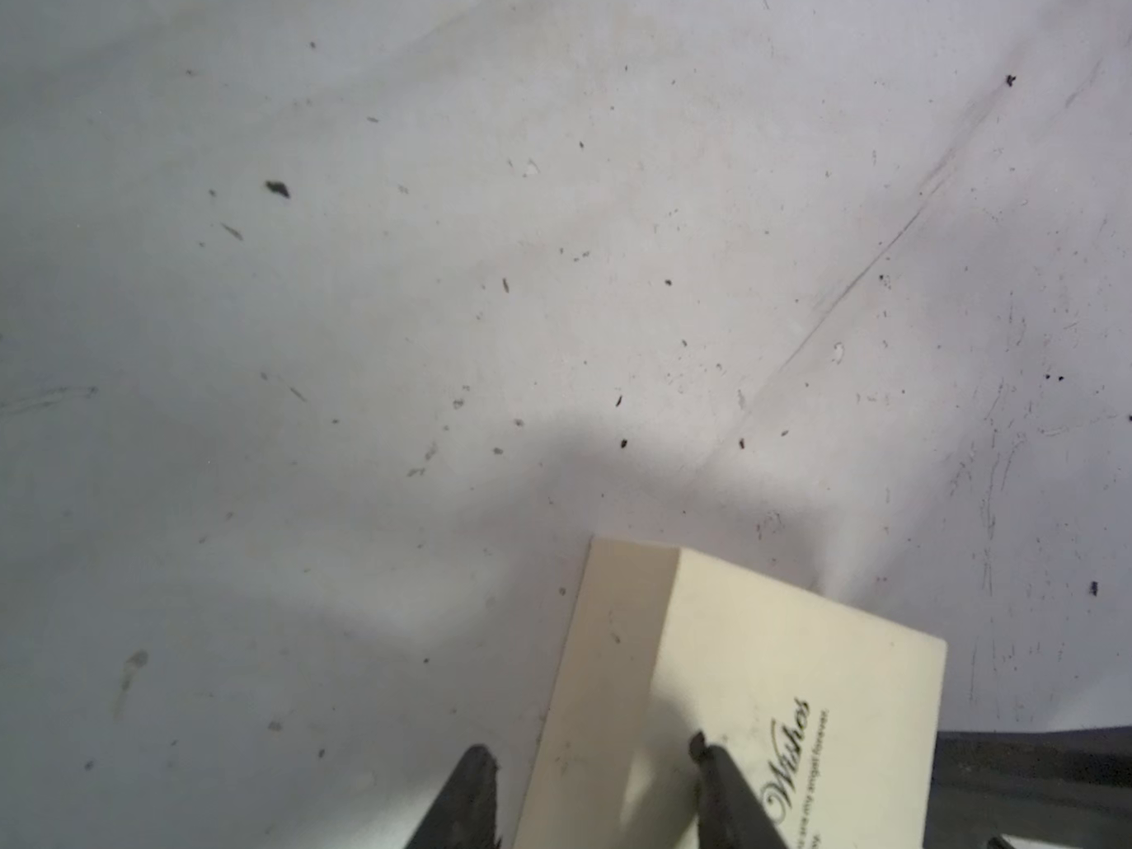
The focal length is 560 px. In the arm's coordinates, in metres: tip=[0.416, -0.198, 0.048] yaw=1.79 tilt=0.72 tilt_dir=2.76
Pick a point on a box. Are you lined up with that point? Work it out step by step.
Box: pixel (699, 647)
Spot straight below the gripper: (602, 777)
Offset right in the picture: about 0.016 m
Offset up in the picture: about 0.020 m
Picture right, in the arm's axes = (cos(yaw), sin(yaw)) = (cos(1.79), sin(1.79)) = (-0.217, 0.976)
Picture up, in the arm's axes = (-sin(yaw), cos(yaw)) = (-0.976, -0.217)
Move = offset right * picture right + offset up * picture up = 0.016 * (-0.217, 0.976) + 0.020 * (-0.976, -0.217) = (-0.023, 0.011) m
New position = tip + move = (0.416, -0.198) + (-0.023, 0.011) = (0.393, -0.187) m
Distance to move = sqrt((-0.023)^2 + 0.011^2) = 0.025 m
Lined up (within 0.02 m)? 0.025 >= 0.02, so no
